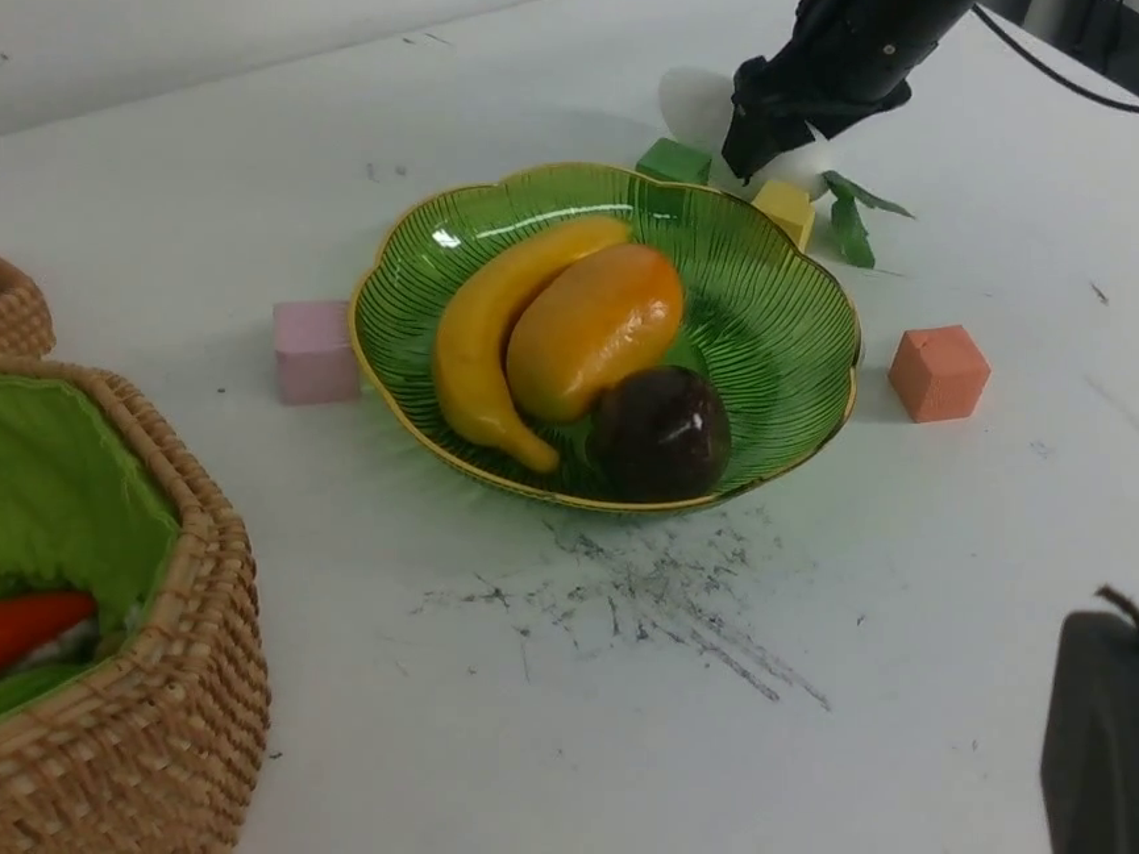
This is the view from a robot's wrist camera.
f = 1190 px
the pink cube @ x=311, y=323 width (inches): 1.2
